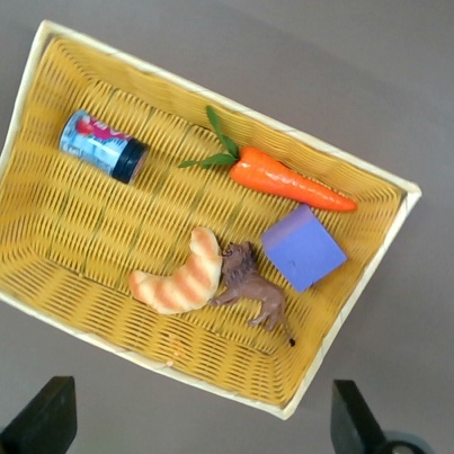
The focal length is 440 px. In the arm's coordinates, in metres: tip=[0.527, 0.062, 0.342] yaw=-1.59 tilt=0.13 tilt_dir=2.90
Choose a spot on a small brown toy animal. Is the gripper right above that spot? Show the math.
Small brown toy animal: pixel (242, 279)
Going straight down, the gripper lands at: (232, 212)
Offset right in the image ≈ 0.011 m
Offset up in the image ≈ -0.070 m
Image right, in the arm's axes = (cos(yaw), sin(yaw)) = (cos(-1.59), sin(-1.59)) = (-0.019, -1.000)
Image up, in the arm's axes = (-sin(yaw), cos(yaw)) = (1.000, -0.019)
Move = offset right × image right + offset up × image up = 0.011 × (-0.019, -1.000) + (-0.070) × (1.000, -0.019) = (-0.070, -0.010) m
Goal = tip + move = (0.527, 0.062) + (-0.070, -0.010) = (0.457, 0.052) m
Distance to move = √((-0.070)² + (-0.010)²) = 0.071 m
Lined up (within 0.02 m)? 0.071 ≥ 0.02, so no
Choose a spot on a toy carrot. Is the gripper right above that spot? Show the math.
Toy carrot: pixel (255, 171)
Going straight down, the gripper lands at: (232, 212)
Offset right in the image ≈ 0.024 m
Offset up in the image ≈ 0.048 m
Image right, in the arm's axes = (cos(yaw), sin(yaw)) = (cos(-1.59), sin(-1.59)) = (-0.019, -1.000)
Image up, in the arm's axes = (-sin(yaw), cos(yaw)) = (1.000, -0.019)
Move = offset right × image right + offset up × image up = 0.024 × (-0.019, -1.000) + 0.048 × (1.000, -0.019) = (0.048, -0.025) m
Goal = tip + move = (0.527, 0.062) + (0.048, -0.025) = (0.575, 0.037) m
Distance to move = √(0.048² + (-0.025)²) = 0.054 m
Lined up (within 0.02 m)? 0.054 ≥ 0.02, so no
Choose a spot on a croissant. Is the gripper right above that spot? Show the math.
Croissant: pixel (183, 291)
Going straight down, the gripper lands at: (232, 212)
Offset right in the image ≈ -0.054 m
Offset up in the image ≈ -0.081 m
Image right, in the arm's axes = (cos(yaw), sin(yaw)) = (cos(-1.59), sin(-1.59)) = (-0.019, -1.000)
Image up, in the arm's axes = (-sin(yaw), cos(yaw)) = (1.000, -0.019)
Move = offset right × image right + offset up × image up = -0.054 × (-0.019, -1.000) + (-0.081) × (1.000, -0.019) = (-0.080, 0.056) m
Goal = tip + move = (0.527, 0.062) + (-0.080, 0.056) = (0.447, 0.118) m
Distance to move = √((-0.080)² + 0.056²) = 0.098 m
Lined up (within 0.02 m)? 0.098 ≥ 0.02, so no
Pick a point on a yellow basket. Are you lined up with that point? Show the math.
Yellow basket: pixel (65, 231)
Going straight down, the gripper lands at: (232, 212)
Offset right in the image ≈ -0.194 m
Offset up in the image ≈ -0.023 m
Image right, in the arm's axes = (cos(yaw), sin(yaw)) = (cos(-1.59), sin(-1.59)) = (-0.019, -1.000)
Image up, in the arm's axes = (-sin(yaw), cos(yaw)) = (1.000, -0.019)
Move = offset right × image right + offset up × image up = -0.194 × (-0.019, -1.000) + (-0.023) × (1.000, -0.019) = (-0.019, 0.194) m
Goal = tip + move = (0.527, 0.062) + (-0.019, 0.194) = (0.508, 0.256) m
Distance to move = √((-0.019)² + 0.194²) = 0.195 m
Lined up (within 0.02 m)? 0.195 ≥ 0.02, so no
